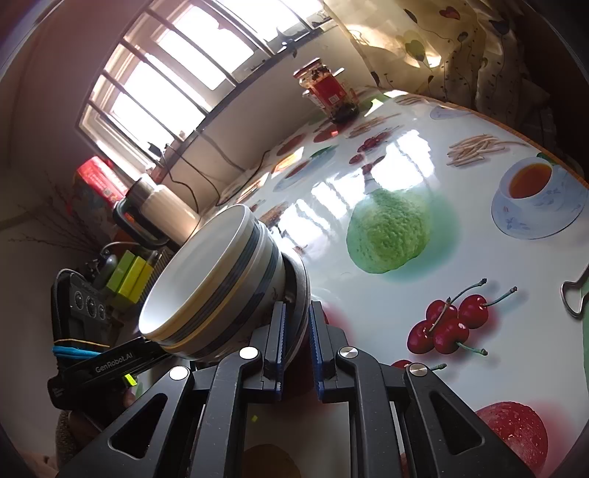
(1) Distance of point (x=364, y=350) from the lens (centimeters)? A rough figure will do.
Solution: 12 cm, roughly.
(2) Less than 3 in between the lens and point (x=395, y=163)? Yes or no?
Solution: No
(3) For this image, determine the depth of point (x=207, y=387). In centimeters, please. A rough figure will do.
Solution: Its depth is about 6 cm.
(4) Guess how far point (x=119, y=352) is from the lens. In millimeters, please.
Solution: It's roughly 107 mm from the lens.
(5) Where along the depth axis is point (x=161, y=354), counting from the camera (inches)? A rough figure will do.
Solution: It's 5 in away.
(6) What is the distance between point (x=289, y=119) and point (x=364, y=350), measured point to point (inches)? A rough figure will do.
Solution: Straight line: 26 in.
